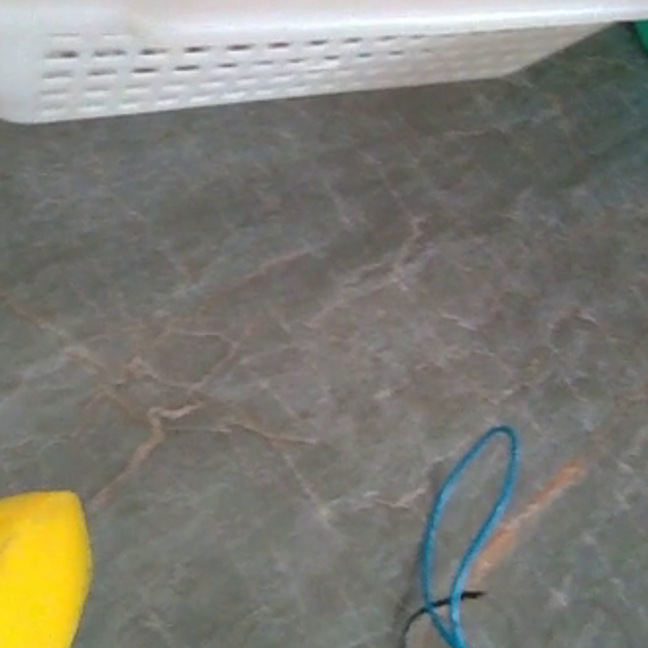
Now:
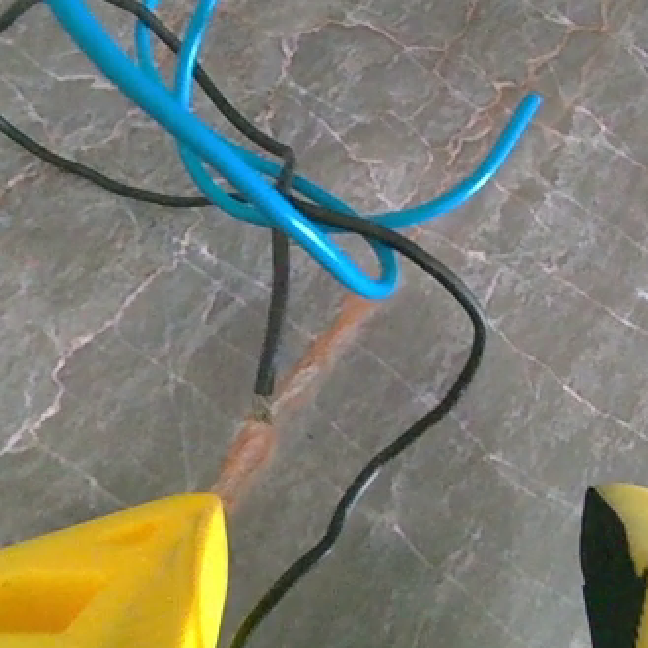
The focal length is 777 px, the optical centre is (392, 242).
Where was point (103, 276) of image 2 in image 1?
[451, 428]
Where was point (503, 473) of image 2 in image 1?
[618, 591]
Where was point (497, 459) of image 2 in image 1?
[617, 582]
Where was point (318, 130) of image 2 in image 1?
[559, 375]
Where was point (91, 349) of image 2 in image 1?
[441, 464]
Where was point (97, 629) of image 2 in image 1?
on the gripper
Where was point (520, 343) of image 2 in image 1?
[639, 523]
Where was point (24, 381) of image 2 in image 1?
[411, 472]
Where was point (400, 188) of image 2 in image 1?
[594, 418]
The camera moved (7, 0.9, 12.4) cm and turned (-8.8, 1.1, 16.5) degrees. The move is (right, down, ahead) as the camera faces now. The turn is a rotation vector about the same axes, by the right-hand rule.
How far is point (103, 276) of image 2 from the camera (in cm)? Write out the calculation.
Same point in image 1: (451, 428)
Lens distortion: small
Without the rotation = (451, 428) rotated by (8.8, -1.1, -16.5) degrees = (467, 285)
Parallax in x = 467 - 103 = 364 px
Pixels from centre = 467 - 392 = 75 px
Depth = (focal length * move right - pixels from centre * move ahead) / parallax = (777 * 7 - 75 * 12.4) / 364 = (5439 - 930) / 364 = 4509 / 364 = 12.4 cm
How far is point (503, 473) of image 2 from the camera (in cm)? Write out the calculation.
Same point in image 1: (618, 591)
Lens distortion: small
Without the rotation = (618, 591) rotated by (8.8, -1.1, -16.5) degrees = (660, 385)
Parallax in x = 660 - 503 = 157 px
Pixels from centre = 660 - 392 = 268 px
Depth = (focal length * move right - pixels from centre * move ahead) / parallax = (777 * 7 - 268 * 12.4) / 157 = (5439 - 3323.2) / 157 = 2115.8 / 157 = 13.5 cm
